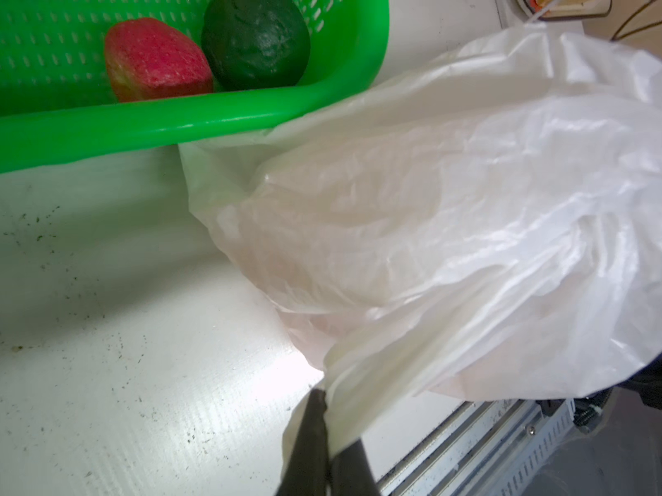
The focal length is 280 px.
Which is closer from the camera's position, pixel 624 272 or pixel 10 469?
pixel 624 272

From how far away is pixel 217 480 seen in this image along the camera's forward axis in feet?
0.635

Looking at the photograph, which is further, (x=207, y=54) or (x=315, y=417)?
(x=207, y=54)

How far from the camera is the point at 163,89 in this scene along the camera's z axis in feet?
0.477

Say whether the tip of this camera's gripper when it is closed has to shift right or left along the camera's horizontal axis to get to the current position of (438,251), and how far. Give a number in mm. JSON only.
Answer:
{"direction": "right", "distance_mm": 30}

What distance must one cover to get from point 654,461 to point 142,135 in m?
0.796

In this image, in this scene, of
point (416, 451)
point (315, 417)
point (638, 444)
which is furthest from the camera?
point (638, 444)

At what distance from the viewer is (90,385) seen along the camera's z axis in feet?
0.551

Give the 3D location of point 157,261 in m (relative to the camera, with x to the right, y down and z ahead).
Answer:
(-0.117, 0.009, 0.186)

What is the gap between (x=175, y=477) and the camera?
0.602ft

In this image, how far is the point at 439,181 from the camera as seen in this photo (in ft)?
0.257

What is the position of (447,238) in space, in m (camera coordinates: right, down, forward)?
(0.031, -0.002, 0.075)

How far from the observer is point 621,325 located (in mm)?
107

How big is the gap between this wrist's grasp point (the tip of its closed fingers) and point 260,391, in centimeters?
13.6

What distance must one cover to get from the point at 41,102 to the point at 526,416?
1.700ft

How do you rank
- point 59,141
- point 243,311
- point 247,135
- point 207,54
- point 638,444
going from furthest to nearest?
point 638,444 → point 243,311 → point 207,54 → point 247,135 → point 59,141

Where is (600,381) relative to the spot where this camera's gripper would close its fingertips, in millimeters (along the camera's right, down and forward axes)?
(112, 0, 20)

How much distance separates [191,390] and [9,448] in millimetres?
92

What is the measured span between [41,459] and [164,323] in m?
0.090

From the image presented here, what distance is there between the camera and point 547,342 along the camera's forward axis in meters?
0.103

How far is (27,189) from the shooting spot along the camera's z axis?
0.527ft

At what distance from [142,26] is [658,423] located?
0.829 meters

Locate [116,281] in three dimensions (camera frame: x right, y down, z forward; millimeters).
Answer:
(-137, 20, 176)

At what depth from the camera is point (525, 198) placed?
0.078m

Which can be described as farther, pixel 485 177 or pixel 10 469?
pixel 10 469

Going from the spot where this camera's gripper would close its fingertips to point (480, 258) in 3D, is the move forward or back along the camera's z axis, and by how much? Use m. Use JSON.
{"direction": "back", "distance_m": 0.018}

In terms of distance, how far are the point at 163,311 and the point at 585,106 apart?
0.231 m
